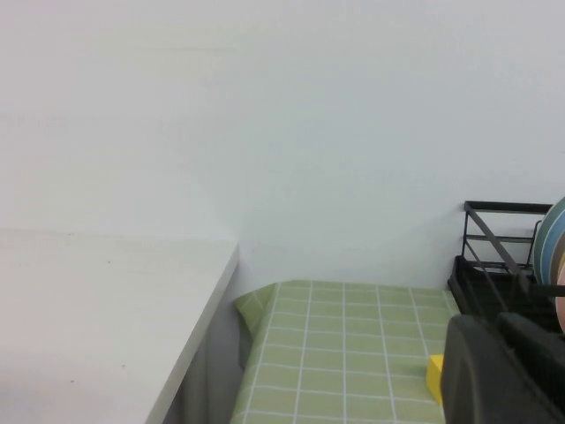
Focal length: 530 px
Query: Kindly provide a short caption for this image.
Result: Black rack and yellow object on a green gridded surface
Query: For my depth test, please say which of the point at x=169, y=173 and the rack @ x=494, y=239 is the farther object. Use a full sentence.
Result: Of the point at x=169, y=173 and the rack @ x=494, y=239, the more remote from the camera is the point at x=169, y=173.
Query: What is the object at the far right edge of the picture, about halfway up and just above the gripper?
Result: It is a black rack holding round, plate-like items.
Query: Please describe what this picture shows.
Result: The picture shows a green surface with a grid of lines, a yellow object resting on it, a black rack holding round, plate-like items at the right, a white surface at the left, and a plain pale wall behind, with part of a dark gripper in the lower right corner.
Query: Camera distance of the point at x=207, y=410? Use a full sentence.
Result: From the viewpoint of this photo, the point at x=207, y=410 is 0.897 m away.
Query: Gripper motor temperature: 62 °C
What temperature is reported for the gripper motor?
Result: 62 °C
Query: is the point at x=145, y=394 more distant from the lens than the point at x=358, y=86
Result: No.
